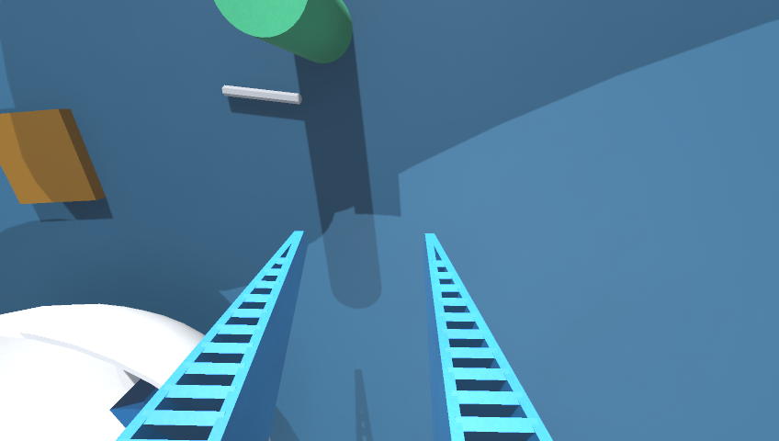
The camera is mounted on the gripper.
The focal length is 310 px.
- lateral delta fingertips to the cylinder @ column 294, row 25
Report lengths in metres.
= 0.017 left
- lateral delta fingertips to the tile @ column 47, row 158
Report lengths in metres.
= 0.172 left
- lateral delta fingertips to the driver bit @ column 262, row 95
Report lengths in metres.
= 0.052 left
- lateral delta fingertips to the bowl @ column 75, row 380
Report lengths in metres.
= 0.206 left
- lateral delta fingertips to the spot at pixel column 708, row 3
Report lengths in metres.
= 0.137 right
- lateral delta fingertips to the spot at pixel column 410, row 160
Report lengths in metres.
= 0.019 right
